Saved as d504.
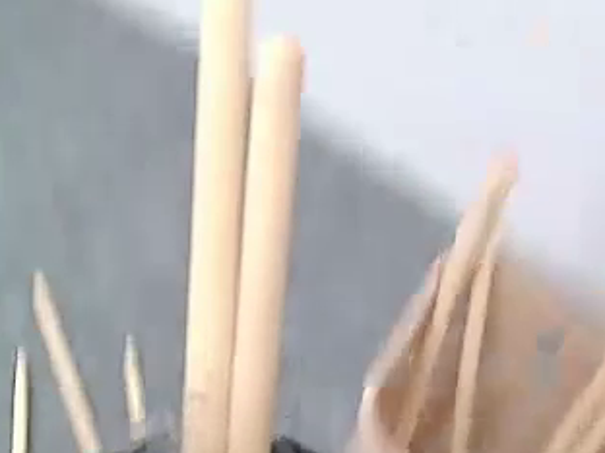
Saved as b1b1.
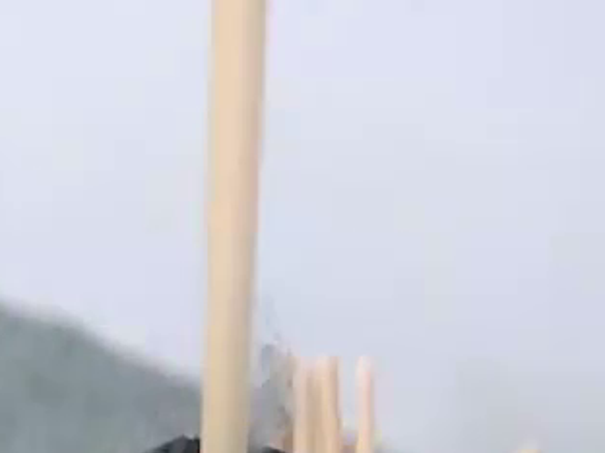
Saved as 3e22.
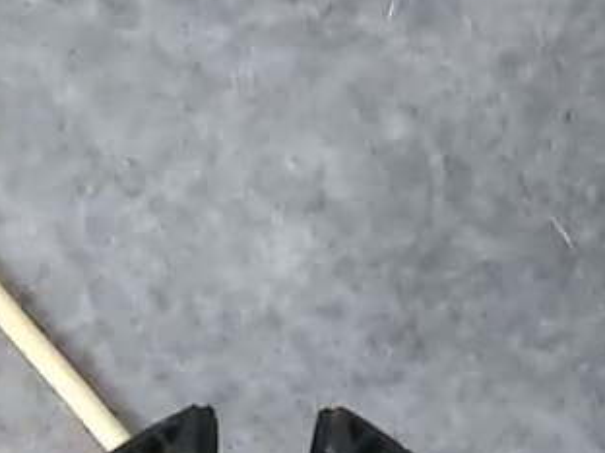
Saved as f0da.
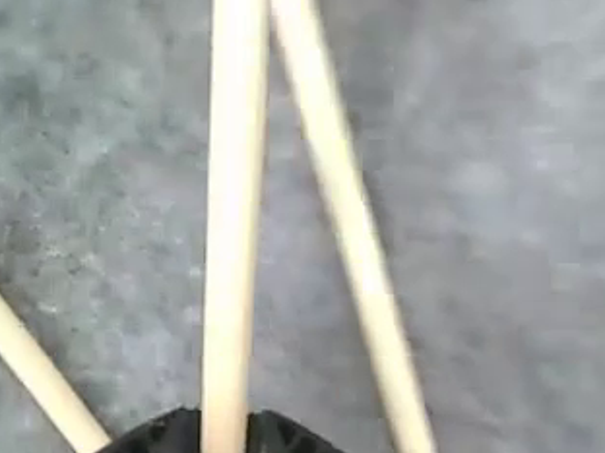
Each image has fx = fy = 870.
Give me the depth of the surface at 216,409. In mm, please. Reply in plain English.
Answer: Close to 123 millimeters.
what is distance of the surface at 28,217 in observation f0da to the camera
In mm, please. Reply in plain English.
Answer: Estimated at 134 millimeters.
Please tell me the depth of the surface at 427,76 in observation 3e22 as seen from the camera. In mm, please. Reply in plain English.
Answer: 185 millimeters.
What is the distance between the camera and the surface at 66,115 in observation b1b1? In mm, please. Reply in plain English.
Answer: Roughly 460 millimeters.
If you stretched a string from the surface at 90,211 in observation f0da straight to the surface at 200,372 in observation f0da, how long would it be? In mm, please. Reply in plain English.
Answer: Estimated: 32 millimeters.
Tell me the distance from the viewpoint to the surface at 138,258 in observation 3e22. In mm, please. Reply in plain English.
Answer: It's 186 millimeters away.
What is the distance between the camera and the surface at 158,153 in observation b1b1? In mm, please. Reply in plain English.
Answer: Maybe 451 millimeters.
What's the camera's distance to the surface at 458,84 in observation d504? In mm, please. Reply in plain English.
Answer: 431 millimeters from the camera.
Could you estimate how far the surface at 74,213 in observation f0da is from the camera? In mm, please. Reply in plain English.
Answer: Maybe 134 millimeters.
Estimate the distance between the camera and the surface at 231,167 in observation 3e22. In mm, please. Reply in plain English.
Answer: 187 millimeters.
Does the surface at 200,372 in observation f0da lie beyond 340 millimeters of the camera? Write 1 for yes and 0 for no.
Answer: 0
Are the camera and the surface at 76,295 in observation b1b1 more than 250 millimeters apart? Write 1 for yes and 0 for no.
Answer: 1
